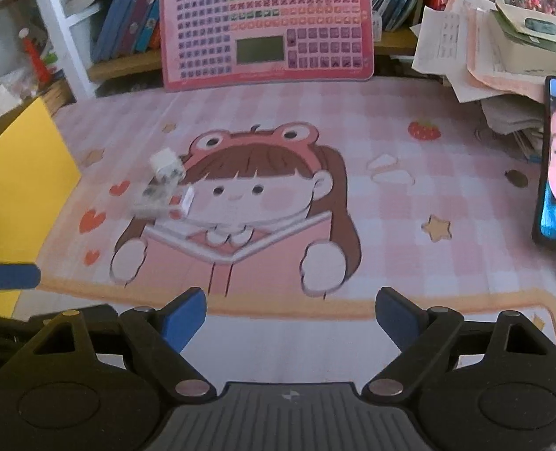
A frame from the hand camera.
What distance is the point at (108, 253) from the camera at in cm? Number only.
27.2
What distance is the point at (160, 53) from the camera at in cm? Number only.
51.6
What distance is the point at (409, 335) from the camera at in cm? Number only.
9.8
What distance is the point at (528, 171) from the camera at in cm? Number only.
25.9
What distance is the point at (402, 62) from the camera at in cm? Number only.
43.3
